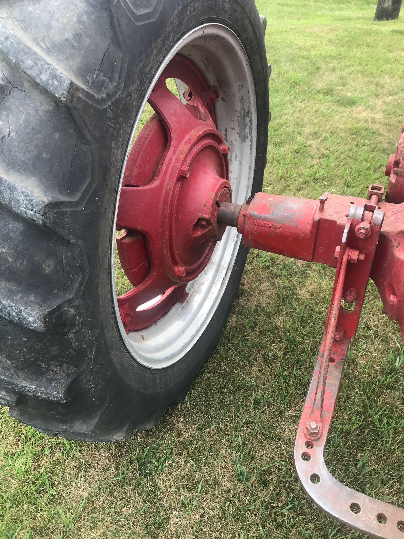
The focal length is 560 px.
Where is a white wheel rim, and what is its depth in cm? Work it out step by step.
Pixel: (240, 141)
Edge pixels: (173, 362), (232, 31)
Apparent size = sqrt((232 - 173)**2 + (362 - 31)**2) = 336 px
True size ~ 104.5 cm
Depth = focal length * true size / apparent size = 560 * 104.5 / 336 = 174.2 cm
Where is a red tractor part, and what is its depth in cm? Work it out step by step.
Pixel: (170, 197)
Edge pixels: (146, 326), (194, 65)
Apparent size = sqrt((194 - 146)**2 + (326 - 65)**2) = 265 px
True size ~ 71.2 cm
Depth = focal length * true size / apparent size = 560 * 71.2 / 265 = 150.5 cm
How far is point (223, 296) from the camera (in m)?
1.889
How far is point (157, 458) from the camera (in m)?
1.660
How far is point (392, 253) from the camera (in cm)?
127.7
